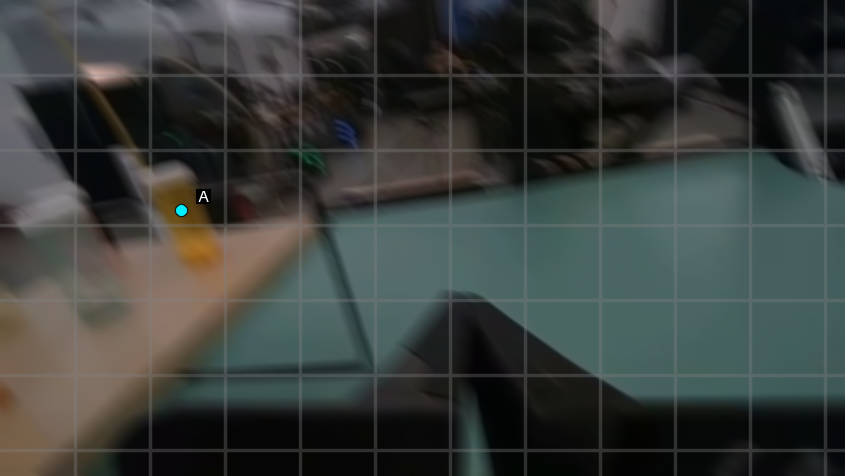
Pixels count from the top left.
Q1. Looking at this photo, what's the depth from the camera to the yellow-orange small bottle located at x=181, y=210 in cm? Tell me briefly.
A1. The depth is 26.5 centimeters.

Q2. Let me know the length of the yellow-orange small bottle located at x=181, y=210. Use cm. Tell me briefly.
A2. Somewhere around 6.5 centimeters.

